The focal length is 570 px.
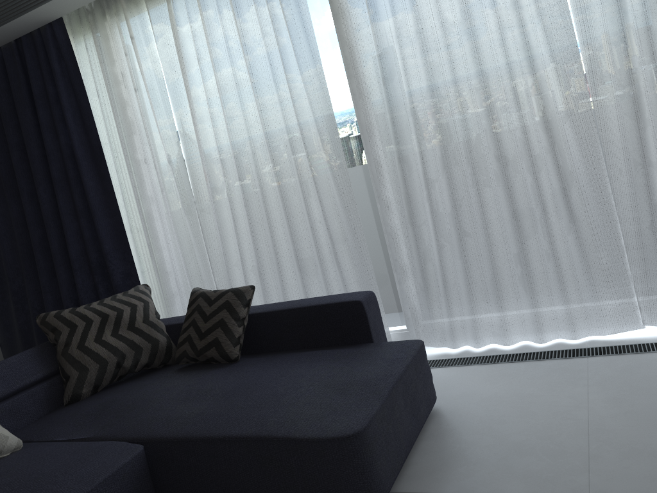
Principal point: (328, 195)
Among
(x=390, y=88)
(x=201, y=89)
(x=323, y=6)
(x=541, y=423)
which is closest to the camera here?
(x=541, y=423)

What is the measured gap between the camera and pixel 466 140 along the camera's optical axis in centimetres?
289

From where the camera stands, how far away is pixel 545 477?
1.79m

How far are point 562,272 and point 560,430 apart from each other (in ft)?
3.06

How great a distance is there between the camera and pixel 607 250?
2.70 metres

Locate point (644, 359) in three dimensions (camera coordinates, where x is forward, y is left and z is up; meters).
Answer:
(2.43, -1.35, -0.70)

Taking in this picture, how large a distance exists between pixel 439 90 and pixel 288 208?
3.71 feet

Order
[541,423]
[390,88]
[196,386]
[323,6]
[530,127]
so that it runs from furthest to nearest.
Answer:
[323,6]
[390,88]
[530,127]
[196,386]
[541,423]

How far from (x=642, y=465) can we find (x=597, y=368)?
2.50ft

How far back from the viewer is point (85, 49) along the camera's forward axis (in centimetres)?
396

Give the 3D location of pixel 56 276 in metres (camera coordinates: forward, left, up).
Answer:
(4.29, 2.06, -0.61)

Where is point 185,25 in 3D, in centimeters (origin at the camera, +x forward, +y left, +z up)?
(359, 90, 108)

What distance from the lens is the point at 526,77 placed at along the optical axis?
276 cm

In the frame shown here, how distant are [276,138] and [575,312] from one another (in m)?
1.89

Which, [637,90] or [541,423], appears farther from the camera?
[637,90]

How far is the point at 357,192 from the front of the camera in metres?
3.35

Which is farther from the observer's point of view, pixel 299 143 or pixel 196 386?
pixel 299 143

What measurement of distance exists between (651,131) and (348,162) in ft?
5.12

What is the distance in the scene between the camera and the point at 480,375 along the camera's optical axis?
2671 millimetres

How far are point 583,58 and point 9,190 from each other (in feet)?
13.1

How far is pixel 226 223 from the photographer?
3.64 metres

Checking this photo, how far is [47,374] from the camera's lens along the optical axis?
108 inches

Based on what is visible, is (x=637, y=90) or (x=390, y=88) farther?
(x=390, y=88)
